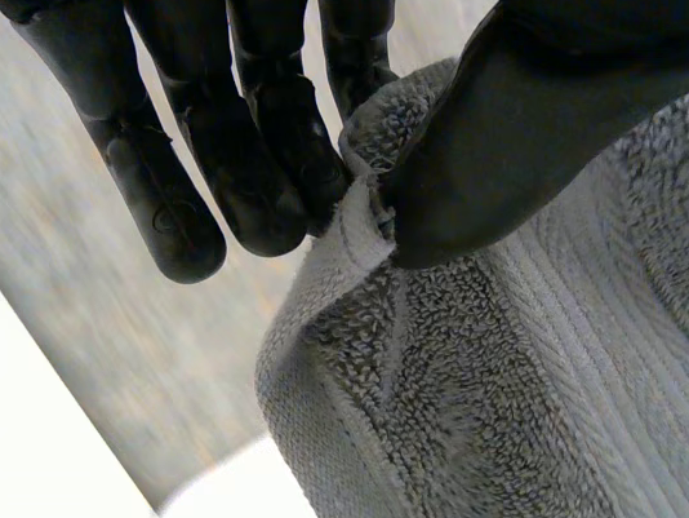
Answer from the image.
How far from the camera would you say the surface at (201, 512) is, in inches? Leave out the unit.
22.1
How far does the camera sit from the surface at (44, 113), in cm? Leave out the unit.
58.0
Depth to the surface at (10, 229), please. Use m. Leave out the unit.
0.582
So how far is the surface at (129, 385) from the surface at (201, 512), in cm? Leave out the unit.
17.9
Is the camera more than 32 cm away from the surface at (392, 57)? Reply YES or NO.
YES
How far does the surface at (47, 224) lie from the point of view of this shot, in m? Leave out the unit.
0.590
